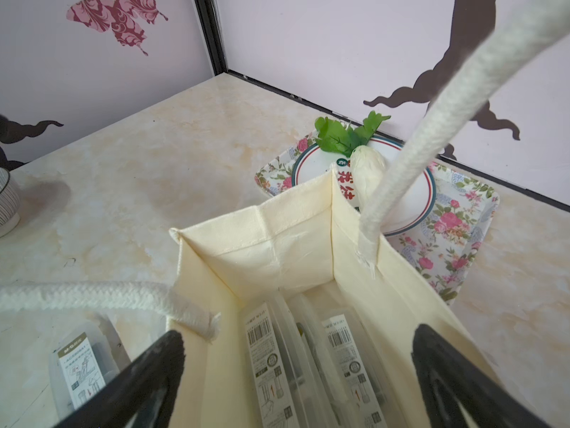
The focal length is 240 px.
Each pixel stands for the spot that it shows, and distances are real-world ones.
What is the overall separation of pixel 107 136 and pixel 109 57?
6.80 inches

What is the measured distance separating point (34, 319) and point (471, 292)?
0.489m

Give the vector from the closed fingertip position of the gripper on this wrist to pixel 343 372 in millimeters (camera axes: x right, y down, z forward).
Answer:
(39, 65, 86)

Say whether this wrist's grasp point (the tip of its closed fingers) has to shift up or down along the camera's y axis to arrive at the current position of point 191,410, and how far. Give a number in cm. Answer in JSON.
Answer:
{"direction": "down", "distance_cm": 3.2}

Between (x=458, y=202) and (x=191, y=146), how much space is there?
459mm

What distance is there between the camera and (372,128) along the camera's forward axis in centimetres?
38.7

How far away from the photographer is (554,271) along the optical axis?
0.261m

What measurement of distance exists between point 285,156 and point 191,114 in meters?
0.268

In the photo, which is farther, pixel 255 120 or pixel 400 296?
pixel 255 120

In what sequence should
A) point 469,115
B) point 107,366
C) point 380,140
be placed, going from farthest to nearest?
point 380,140 > point 107,366 > point 469,115

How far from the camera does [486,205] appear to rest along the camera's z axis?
0.314m

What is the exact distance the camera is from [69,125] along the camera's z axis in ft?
1.776

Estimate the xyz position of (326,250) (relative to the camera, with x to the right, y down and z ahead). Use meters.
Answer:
(0.038, 0.029, 0.212)

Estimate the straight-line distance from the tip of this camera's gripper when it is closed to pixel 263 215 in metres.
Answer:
0.093

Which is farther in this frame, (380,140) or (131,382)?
(380,140)

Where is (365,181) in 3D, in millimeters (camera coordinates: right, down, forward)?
(104, -40, 299)

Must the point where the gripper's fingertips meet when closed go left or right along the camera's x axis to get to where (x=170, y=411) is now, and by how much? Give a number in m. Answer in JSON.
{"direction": "left", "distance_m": 0.048}

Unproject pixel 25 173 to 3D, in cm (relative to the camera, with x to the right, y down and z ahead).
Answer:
(-46.2, -6.7, 45.3)

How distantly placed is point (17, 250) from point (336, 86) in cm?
57.9

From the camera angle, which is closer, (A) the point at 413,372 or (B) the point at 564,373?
(A) the point at 413,372

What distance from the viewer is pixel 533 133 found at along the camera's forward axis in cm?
32.4

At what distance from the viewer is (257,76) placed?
0.633 meters

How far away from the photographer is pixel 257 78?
640 millimetres

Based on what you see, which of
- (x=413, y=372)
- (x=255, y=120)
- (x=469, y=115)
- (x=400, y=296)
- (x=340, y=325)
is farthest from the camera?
(x=255, y=120)

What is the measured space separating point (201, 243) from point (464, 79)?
0.165 meters

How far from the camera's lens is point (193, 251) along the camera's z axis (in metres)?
0.175

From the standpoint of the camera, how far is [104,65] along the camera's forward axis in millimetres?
535
